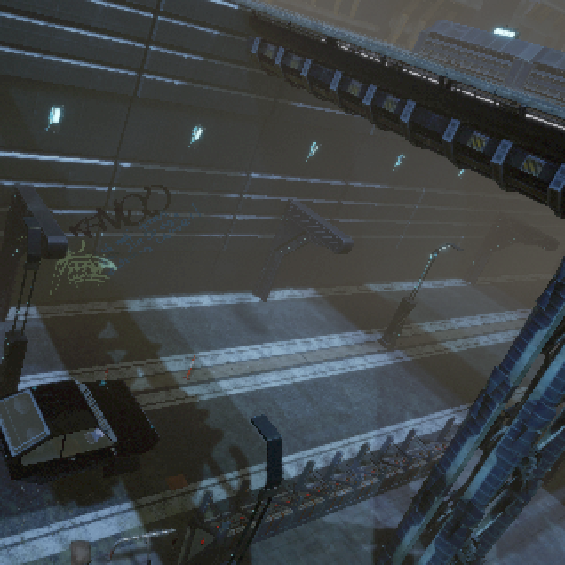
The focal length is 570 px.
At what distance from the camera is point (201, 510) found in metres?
14.9

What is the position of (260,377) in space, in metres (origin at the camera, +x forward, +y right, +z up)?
(21.80, -1.00, -3.40)

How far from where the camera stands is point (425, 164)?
30.3 metres

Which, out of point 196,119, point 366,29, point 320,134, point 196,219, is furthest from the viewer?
point 366,29

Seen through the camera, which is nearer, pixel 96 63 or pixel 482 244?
pixel 96 63

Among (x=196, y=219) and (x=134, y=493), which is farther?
(x=196, y=219)

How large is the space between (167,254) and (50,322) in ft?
18.0

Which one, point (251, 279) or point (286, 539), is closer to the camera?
point (286, 539)

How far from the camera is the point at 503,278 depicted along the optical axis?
141ft

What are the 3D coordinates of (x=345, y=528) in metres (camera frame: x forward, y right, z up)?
(17.37, 1.55, -6.74)

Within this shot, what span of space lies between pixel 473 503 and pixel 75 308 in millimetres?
14133

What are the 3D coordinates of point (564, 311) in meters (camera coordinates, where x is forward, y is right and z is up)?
(12.93, 5.57, -0.48)

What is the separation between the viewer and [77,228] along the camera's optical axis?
19112mm

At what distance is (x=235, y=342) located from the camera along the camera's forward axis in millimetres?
23135

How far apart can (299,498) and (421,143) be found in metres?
9.82

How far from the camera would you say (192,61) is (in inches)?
718

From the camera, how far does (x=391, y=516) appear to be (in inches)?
730

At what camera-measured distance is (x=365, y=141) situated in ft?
86.6

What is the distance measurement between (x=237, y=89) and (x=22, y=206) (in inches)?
351

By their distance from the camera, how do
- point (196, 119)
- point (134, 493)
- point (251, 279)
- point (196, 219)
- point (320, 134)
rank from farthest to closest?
1. point (251, 279)
2. point (320, 134)
3. point (196, 219)
4. point (196, 119)
5. point (134, 493)

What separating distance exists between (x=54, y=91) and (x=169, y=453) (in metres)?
11.4

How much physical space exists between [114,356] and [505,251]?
3075 centimetres

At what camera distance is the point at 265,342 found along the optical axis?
2401 cm
